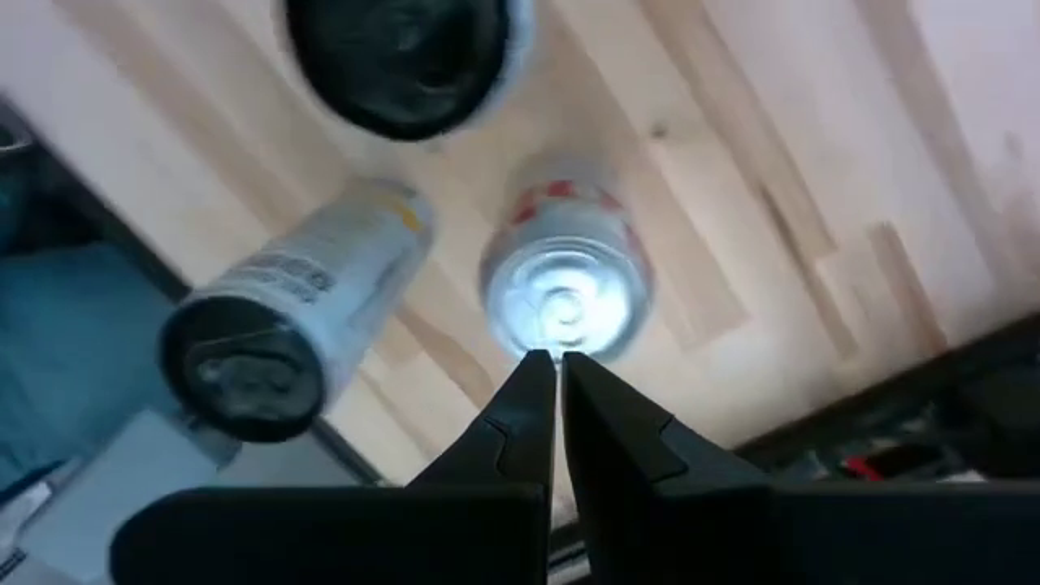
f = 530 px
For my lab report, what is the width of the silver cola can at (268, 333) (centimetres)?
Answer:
5 cm
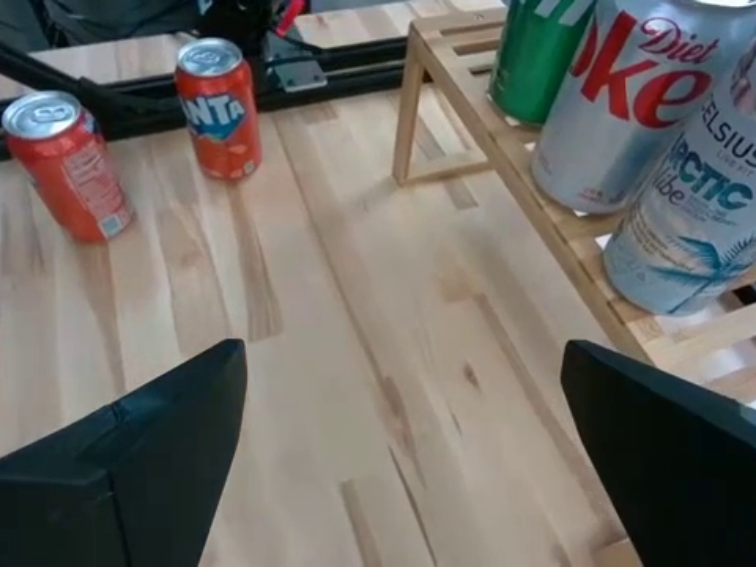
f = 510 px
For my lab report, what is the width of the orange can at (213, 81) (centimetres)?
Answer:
6 cm
